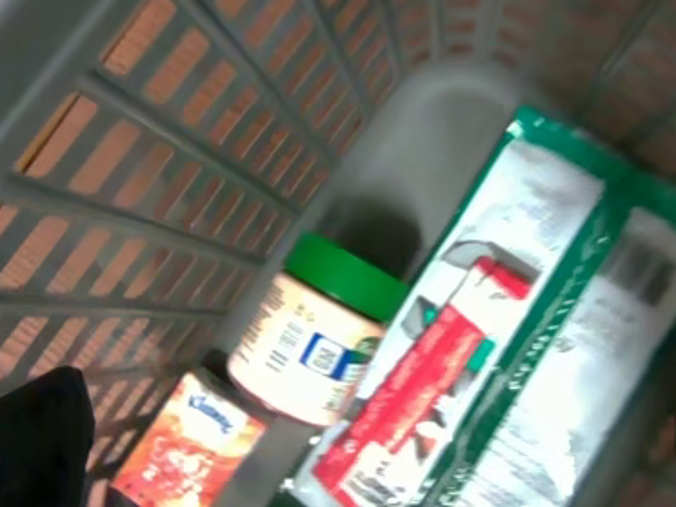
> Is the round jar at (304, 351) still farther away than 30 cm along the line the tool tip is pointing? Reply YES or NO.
NO
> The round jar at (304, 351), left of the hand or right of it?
left
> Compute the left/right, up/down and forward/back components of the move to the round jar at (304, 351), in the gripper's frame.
4.1 cm left, 11.8 cm down, 15.0 cm forward
